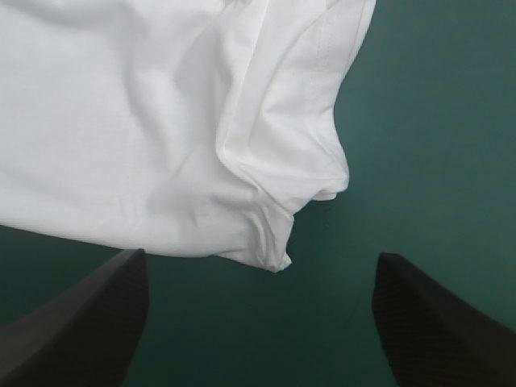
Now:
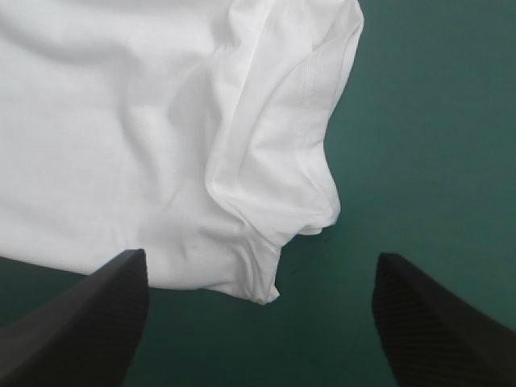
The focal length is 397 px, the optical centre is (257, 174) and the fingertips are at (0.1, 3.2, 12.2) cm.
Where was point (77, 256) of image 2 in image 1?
[85, 225]
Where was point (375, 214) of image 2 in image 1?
[383, 182]
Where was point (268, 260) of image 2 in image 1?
[281, 226]
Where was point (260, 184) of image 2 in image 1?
[271, 149]
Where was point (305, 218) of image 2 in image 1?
[319, 183]
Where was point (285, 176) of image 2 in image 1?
[297, 141]
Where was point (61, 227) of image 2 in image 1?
[67, 196]
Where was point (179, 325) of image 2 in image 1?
[190, 292]
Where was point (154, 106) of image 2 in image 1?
[161, 70]
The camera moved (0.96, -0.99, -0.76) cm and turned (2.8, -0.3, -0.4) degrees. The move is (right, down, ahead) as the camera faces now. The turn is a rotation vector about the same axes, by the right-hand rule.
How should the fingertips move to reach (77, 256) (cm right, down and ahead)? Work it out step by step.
Match in image 1: (85, 225)
Lens distortion: small
Without the rotation = (85, 225) rotated by (-2.8, 0.3, 0.4) degrees = (86, 244)
Parallax in y = 244 - 256 = -12 px
Pixels from centre = 244 - 174 = 70 px
Depth = (focal length * move down - pixels from centre * move ahead) / parallax = (397 * (-0.99) - 70 * (-0.76)) / (-12) = (-393.03 - (-53.2)) / (-12) = -339.83 / (-12) = 28.3 cm
Right of the camera ≈ -12.6 cm
Down from the camera ≈ 5.8 cm
From the fingertips = (right, down, depth) - fingertips = (-12.6, 5.8, 28.3) - (0.1, 3.2, 12.2) = (-12.7, 2.6, 16.1) cm
Between the fingers? no
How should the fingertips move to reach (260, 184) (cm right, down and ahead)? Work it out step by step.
Match in image 1: (271, 149)
Lens distortion: small
Without the rotation = (271, 149) rotated by (-2.8, 0.3, 0.4) degrees = (273, 169)
Parallax in y = 169 - 184 = -15 px
Pixels from centre = 169 - 174 = -5 px
Depth = (focal length * move down - pixels from centre * move ahead) / parallax = (397 * (-0.99) - (-5) * (-0.76)) / (-15) = (-393.03 - 3.8) / (-15) = -396.83 / (-15) = 26.5 cm
Right of the camera = (x - centre x) * depth / focal length = (260 - 257) * 26.5 / 397 = 0.2 cm
Down from the camera = (y - centre y) * depth / focal length = (184 - 174) * 26.5 / 397 = 0.7 cm
From the fingertips = (right, down, depth) - fingertips = (0.2, 0.7, 26.5) - (0.1, 3.2, 12.2) = (0.1, -2.5, 14.3) cm
Between the fingers? no
